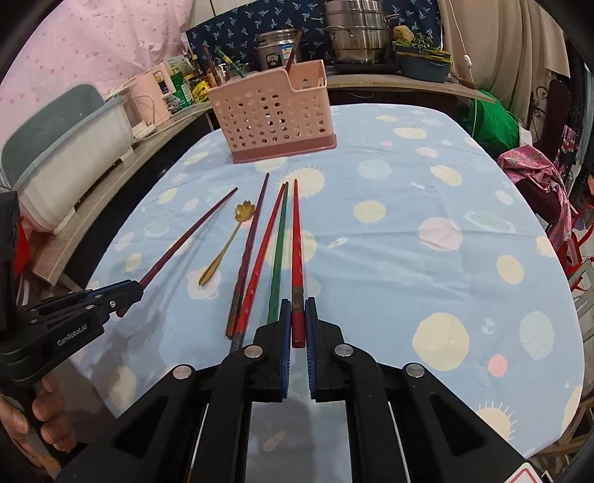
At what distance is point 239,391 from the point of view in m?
0.053

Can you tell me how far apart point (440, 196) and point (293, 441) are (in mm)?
278

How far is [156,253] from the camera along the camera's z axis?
270mm

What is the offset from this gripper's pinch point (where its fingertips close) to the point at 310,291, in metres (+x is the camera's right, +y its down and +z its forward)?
(0.009, -0.002, 0.061)

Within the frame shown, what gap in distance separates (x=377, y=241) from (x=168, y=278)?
0.230 metres

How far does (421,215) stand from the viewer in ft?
0.705

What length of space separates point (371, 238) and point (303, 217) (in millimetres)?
79

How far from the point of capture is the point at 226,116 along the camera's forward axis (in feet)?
1.022

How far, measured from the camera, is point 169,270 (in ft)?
0.798

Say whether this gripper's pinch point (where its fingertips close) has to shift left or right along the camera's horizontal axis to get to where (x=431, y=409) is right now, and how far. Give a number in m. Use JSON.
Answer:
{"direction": "right", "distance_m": 0.034}

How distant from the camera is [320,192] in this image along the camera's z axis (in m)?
0.271

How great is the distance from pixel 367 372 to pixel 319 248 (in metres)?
0.162

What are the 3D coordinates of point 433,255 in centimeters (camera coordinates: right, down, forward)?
(12.1, 0.5, 18.3)

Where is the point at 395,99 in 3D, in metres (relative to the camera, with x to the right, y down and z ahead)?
(0.371, -0.573, 0.687)

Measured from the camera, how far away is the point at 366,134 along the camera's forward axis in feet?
1.171

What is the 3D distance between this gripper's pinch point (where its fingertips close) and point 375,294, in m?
0.075

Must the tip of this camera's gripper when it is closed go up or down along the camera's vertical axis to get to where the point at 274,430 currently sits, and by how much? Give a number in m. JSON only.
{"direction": "down", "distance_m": 0.088}

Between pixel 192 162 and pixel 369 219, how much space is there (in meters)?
0.410

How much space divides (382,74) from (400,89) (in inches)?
5.99

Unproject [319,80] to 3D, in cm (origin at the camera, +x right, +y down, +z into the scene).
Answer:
(3.4, -27.3, 29.7)

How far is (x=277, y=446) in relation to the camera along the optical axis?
114 mm

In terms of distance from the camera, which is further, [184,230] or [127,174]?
[127,174]

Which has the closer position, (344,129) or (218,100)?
(218,100)

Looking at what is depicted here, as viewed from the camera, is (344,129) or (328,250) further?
(344,129)

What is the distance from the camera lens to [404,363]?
5.30 inches

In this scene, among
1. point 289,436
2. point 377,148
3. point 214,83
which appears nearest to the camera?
point 289,436

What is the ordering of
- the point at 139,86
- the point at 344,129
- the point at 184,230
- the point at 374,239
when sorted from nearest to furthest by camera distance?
the point at 374,239
the point at 184,230
the point at 344,129
the point at 139,86
